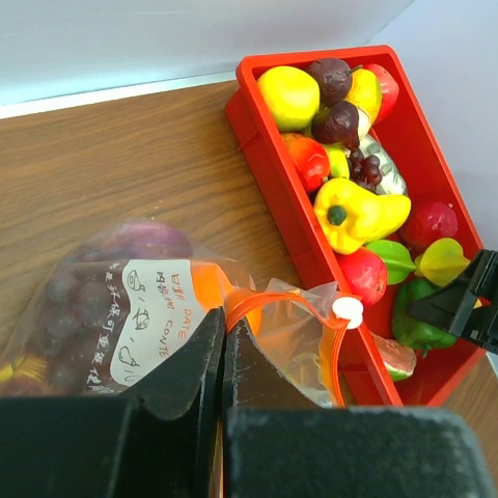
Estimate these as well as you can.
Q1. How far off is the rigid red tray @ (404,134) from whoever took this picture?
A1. 0.591 metres

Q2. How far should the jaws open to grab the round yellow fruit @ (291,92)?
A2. 0.059 metres

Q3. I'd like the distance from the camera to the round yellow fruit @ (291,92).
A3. 0.427 metres

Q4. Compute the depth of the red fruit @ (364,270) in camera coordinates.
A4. 0.439 metres

